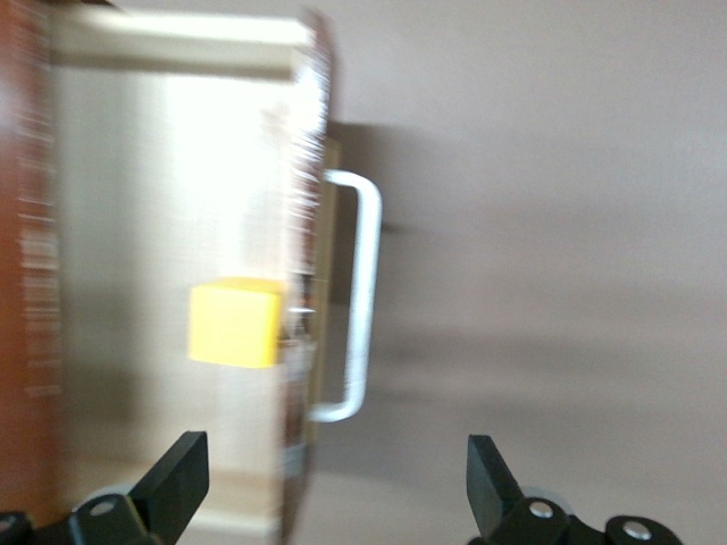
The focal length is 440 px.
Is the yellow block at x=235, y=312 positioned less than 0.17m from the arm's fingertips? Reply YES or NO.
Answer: YES.
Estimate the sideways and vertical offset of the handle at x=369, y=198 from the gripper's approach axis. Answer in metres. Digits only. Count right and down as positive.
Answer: +0.012, -0.103
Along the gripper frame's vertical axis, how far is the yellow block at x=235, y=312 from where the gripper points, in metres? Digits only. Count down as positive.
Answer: -0.030
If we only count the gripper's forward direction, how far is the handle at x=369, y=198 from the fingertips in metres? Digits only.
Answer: 0.139
